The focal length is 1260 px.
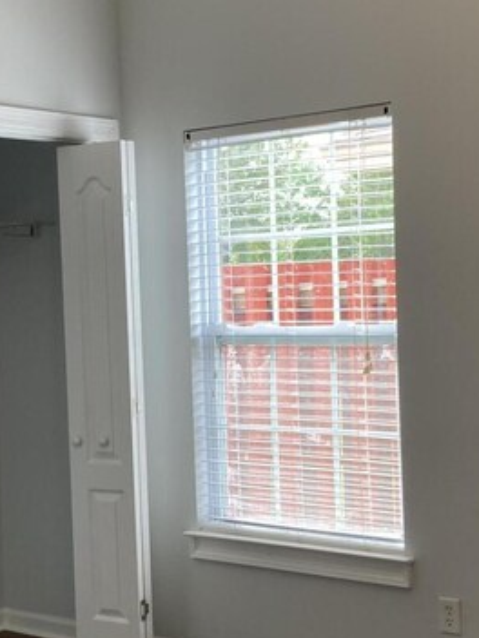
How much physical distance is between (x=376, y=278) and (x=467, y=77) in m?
0.74

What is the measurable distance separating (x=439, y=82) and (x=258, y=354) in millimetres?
1209

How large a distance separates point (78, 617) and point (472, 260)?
2.12m

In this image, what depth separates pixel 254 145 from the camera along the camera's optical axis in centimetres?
477

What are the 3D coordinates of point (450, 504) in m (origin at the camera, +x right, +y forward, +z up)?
(0.71, 4.28, -0.63)

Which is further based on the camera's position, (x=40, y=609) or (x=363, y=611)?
(x=40, y=609)

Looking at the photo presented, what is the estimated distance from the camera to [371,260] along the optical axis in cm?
446

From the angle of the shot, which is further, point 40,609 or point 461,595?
point 40,609

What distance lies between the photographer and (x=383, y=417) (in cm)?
444

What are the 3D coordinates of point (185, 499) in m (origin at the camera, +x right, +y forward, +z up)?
(-0.21, 4.98, -0.72)

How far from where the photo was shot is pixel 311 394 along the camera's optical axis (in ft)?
15.2

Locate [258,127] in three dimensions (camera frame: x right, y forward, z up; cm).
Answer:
(7, 472, 71)

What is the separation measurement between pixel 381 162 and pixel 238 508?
1.44 metres

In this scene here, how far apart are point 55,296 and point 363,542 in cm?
177

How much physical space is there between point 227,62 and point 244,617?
2119mm

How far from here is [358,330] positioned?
14.7ft

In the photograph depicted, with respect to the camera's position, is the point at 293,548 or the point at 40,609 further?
the point at 40,609

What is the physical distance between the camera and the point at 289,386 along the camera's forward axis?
469cm

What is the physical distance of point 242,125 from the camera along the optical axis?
4761 millimetres

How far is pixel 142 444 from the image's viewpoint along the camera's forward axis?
15.8 ft

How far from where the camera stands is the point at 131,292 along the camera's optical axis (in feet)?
15.7
